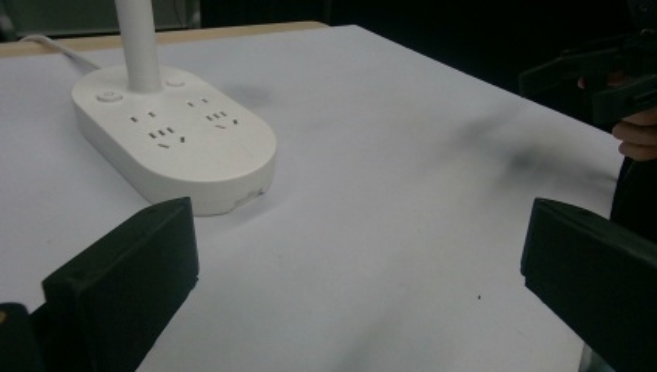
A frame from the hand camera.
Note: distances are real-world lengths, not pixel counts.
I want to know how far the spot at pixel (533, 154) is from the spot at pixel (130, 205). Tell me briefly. About 404 mm apart.
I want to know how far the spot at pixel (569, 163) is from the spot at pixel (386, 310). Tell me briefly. About 327 mm apart.
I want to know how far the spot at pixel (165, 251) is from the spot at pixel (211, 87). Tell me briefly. About 246 mm apart.
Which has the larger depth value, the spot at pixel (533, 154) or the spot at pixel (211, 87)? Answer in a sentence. I think the spot at pixel (533, 154).
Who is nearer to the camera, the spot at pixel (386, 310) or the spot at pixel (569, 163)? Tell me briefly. The spot at pixel (386, 310), it seems.
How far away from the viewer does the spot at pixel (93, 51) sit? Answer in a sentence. The camera is 360 mm from the spot at pixel (93, 51).
